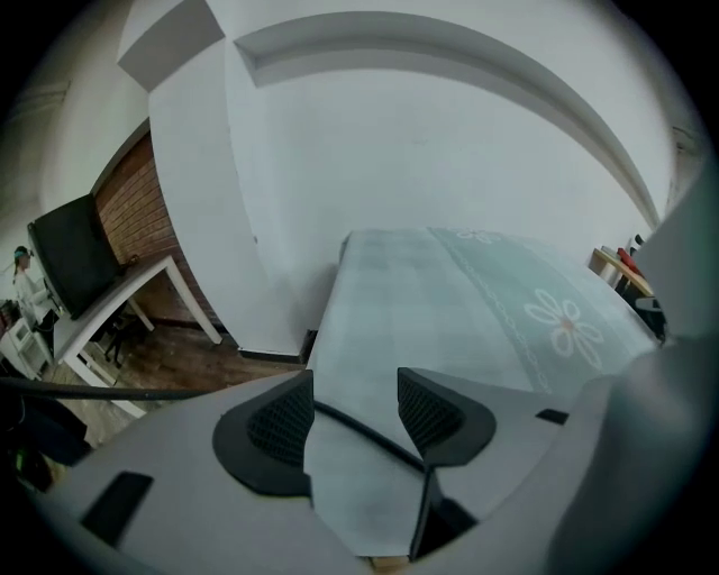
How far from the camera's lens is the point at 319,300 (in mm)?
914

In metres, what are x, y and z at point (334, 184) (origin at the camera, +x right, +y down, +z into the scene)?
(-0.094, -0.403, 0.598)

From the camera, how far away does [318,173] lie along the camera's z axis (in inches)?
22.52

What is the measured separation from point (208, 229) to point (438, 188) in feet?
2.997

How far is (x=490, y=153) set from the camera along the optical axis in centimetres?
49.4

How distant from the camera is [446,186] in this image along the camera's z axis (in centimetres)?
59.3

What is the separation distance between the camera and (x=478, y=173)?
21.66 inches

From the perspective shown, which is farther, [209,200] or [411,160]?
[411,160]

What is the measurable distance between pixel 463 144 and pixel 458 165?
9.3 cm

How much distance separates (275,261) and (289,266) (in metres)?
0.124

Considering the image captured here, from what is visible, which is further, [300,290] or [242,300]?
[300,290]

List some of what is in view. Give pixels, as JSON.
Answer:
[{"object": "white desk", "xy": [125, 298]}, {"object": "hanging cloth", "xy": [449, 304]}]

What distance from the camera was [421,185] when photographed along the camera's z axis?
596 millimetres

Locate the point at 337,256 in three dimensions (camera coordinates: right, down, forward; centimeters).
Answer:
(-9.6, -14.4, 77.3)

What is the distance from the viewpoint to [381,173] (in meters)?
0.575

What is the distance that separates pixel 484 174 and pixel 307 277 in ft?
3.157

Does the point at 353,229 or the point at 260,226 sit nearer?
the point at 260,226

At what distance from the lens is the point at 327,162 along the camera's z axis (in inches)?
21.62
